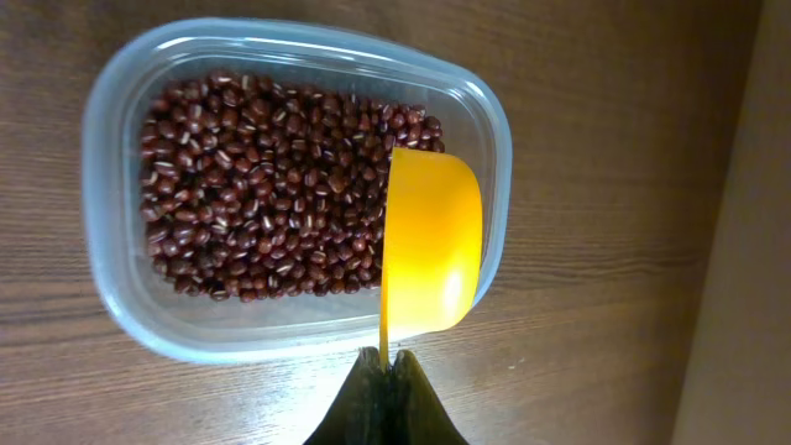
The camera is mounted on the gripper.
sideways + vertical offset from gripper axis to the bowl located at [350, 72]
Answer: Left by 16 mm; up by 60 mm
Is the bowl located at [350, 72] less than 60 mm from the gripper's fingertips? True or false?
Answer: False
